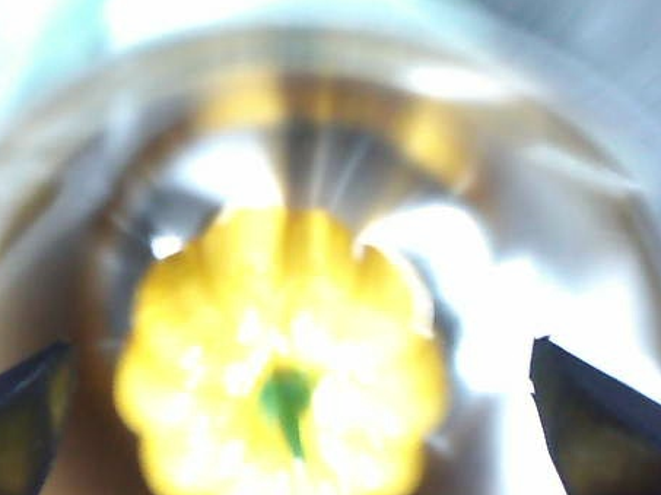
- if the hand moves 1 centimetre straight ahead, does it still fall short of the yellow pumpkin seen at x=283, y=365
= yes
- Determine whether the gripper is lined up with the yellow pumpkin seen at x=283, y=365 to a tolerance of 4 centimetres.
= yes
